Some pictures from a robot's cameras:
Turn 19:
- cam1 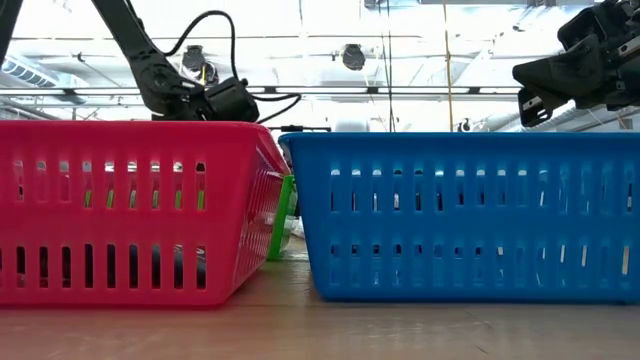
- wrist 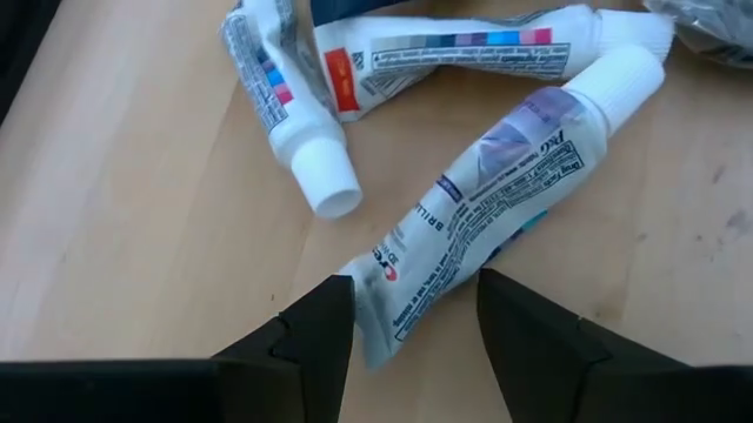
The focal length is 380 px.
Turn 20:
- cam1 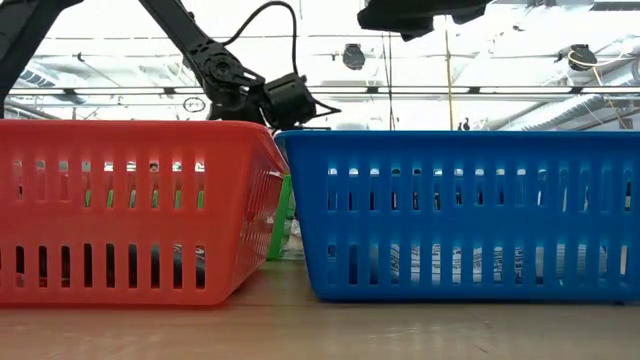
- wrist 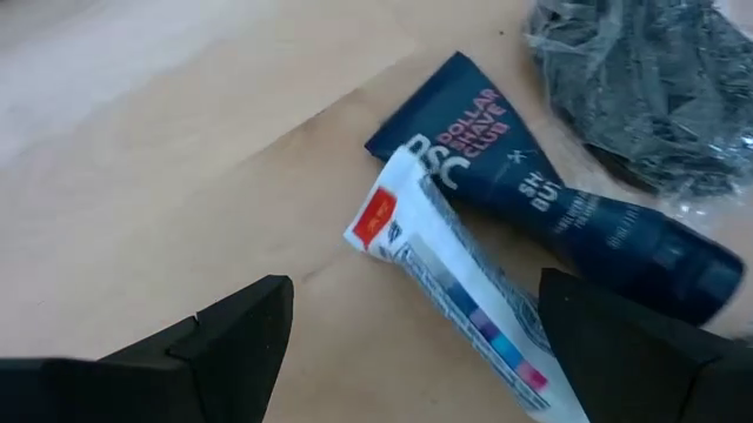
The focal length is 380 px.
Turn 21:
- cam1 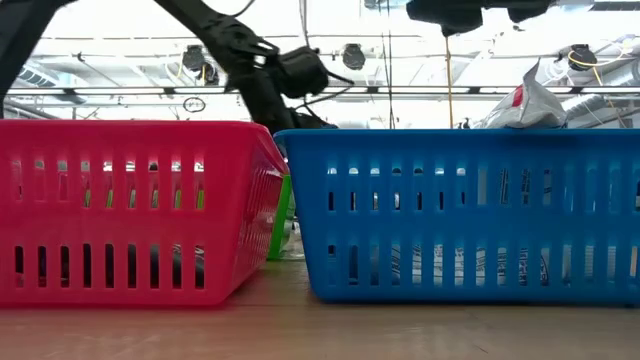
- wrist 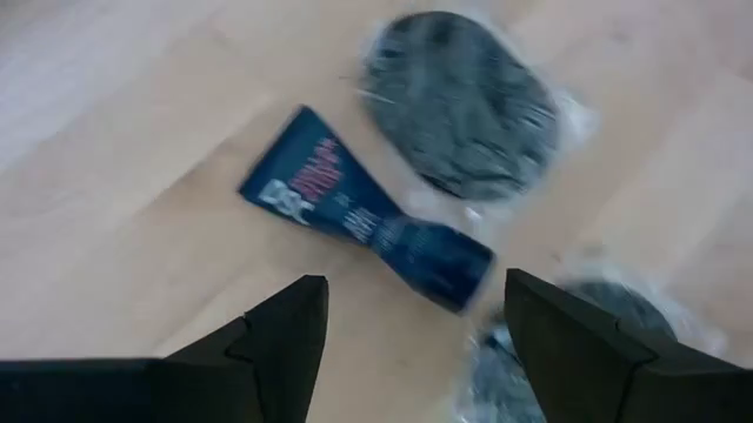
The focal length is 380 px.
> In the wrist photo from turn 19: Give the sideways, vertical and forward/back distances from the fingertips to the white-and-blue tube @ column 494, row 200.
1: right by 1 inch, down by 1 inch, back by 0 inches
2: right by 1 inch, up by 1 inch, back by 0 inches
2
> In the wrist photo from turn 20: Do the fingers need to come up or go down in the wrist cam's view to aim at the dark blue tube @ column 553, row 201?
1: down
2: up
2
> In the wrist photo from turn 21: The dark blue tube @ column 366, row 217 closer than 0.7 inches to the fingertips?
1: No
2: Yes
1
